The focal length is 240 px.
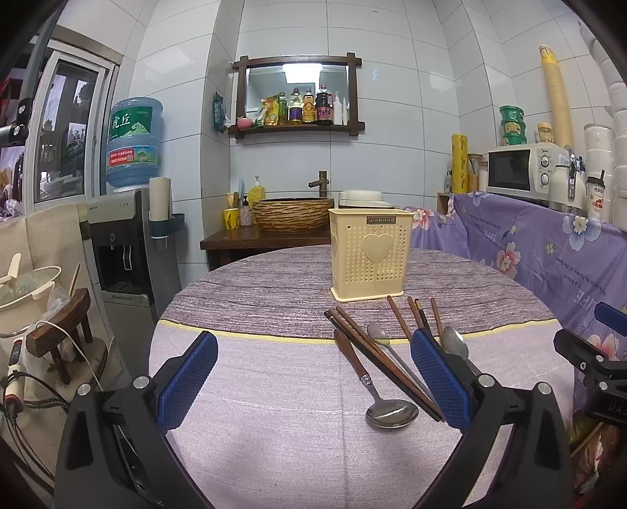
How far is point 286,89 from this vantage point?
46.35 inches

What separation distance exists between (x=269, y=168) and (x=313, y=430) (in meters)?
1.364

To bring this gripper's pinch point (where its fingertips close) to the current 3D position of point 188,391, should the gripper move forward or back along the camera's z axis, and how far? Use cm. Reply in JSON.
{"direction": "back", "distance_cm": 5.7}

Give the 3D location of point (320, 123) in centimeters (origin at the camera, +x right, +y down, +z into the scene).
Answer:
(3.4, -75.9, 114.9)

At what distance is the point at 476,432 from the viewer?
41 millimetres

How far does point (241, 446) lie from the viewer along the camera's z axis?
0.154 metres

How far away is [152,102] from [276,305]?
1006 millimetres

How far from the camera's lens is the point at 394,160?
1313 mm

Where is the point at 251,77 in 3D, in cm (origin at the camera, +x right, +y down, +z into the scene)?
(-39.0, -116.4, 113.7)

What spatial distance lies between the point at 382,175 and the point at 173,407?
147.8 centimetres

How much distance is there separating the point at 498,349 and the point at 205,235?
3.671 ft

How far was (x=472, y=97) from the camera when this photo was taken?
0.990m

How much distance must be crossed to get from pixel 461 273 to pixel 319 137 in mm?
1113

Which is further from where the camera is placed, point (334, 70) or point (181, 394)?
point (334, 70)

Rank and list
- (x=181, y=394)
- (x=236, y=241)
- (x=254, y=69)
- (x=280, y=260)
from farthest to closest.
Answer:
(x=254, y=69) → (x=236, y=241) → (x=280, y=260) → (x=181, y=394)

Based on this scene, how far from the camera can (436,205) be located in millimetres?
1398

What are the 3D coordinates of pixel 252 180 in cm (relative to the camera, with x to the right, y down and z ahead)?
(-36.4, -48.7, 133.3)

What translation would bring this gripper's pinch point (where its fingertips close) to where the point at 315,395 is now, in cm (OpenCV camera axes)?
(0.1, 10.1, 8.9)

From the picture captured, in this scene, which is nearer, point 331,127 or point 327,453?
point 327,453

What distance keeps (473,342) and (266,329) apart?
1.001ft

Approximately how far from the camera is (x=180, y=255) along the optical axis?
40.80 inches

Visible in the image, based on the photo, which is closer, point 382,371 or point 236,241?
point 382,371

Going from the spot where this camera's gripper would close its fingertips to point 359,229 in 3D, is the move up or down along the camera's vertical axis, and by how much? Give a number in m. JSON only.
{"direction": "up", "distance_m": 0.089}

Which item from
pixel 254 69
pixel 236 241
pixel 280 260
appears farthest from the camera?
pixel 254 69

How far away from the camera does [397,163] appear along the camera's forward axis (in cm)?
131.8

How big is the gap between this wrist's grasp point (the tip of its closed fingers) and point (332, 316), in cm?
24.2

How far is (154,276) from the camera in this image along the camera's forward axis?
2.731ft
